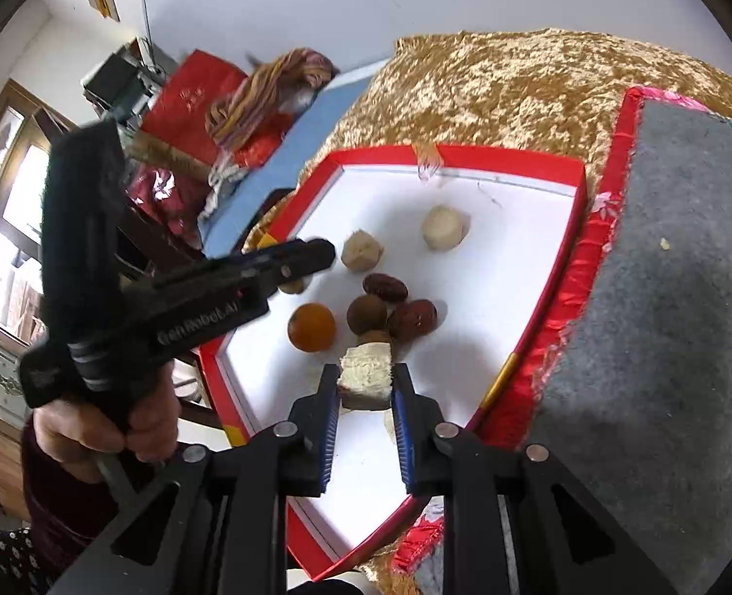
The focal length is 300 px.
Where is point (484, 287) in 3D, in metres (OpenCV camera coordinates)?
(0.063, -0.005, 0.151)

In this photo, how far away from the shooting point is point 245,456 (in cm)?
6.6

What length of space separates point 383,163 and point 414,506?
25.8 cm

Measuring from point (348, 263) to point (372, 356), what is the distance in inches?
4.10

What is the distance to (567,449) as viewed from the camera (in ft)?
0.283

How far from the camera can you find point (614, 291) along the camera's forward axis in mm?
99

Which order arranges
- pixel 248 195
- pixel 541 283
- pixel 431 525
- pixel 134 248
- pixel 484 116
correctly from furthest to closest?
1. pixel 134 248
2. pixel 248 195
3. pixel 484 116
4. pixel 541 283
5. pixel 431 525

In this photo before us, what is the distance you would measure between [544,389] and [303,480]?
0.095m

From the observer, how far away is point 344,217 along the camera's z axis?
10.31 inches

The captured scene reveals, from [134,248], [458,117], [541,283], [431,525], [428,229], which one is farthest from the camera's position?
[134,248]

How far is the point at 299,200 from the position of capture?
0.973ft

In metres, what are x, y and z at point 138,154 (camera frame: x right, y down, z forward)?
(-0.592, -0.375, 0.549)

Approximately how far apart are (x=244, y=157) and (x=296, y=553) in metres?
0.666

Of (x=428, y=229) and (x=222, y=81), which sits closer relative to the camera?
(x=428, y=229)

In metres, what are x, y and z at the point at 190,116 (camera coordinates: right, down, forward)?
(-0.439, -0.457, 0.556)

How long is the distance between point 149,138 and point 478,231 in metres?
0.801

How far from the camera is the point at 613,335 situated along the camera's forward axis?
9.3 cm

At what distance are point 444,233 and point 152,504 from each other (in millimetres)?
179

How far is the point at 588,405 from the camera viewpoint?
89 millimetres

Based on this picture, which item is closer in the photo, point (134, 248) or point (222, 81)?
point (222, 81)

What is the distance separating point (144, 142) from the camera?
531 mm

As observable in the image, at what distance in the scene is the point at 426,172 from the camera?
0.672 feet

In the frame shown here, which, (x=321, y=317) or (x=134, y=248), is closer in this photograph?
(x=321, y=317)
